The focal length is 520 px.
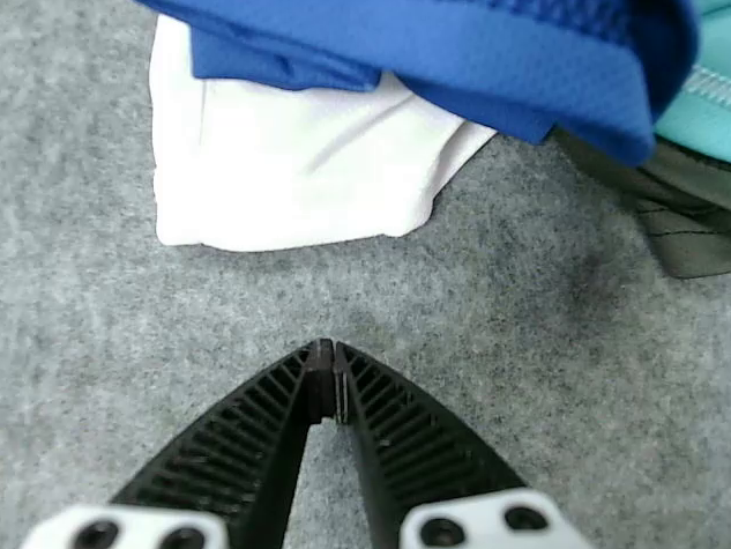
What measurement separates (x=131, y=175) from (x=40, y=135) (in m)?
0.029

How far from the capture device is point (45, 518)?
5.24 inches

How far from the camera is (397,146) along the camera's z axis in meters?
0.138

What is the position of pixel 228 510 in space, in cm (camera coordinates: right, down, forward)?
(-2.0, 3.4, 7.7)

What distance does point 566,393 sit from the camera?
5.30 inches

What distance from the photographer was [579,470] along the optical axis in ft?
0.436

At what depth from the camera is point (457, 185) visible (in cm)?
14.0

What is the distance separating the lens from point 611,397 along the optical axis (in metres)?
0.135

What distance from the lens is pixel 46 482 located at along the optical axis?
134 millimetres

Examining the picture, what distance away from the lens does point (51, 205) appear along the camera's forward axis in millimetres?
142

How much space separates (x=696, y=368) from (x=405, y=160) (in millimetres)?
90

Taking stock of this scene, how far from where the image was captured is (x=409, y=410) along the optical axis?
3.90 inches

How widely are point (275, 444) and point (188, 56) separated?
100 millimetres

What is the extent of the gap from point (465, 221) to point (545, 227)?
0.021m

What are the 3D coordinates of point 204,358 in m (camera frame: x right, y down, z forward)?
(-0.042, 0.022, 0.137)

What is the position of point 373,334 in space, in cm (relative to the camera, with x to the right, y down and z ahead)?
(0.2, 1.6, 13.6)

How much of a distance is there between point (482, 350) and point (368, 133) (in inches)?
2.47

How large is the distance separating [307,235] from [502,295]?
0.173 feet
